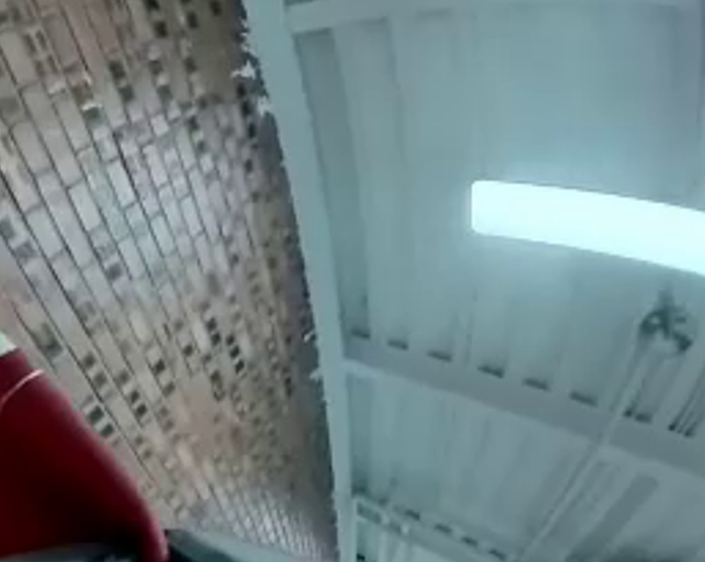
Please identify which of pixel <341, 472> and pixel <305, 111> is nearest the camera. Pixel <305, 111>.
Distance of pixel <443, 527> from the lens? 10.4 ft.
camera to pixel <366, 278> distance pls 7.6 ft.
Is pixel <327, 165> nearer the camera than pixel <511, 461>, or is it the reverse? Pixel <327, 165>.
How far is pixel <363, 212> from me, looking through this camera? 6.9 ft.
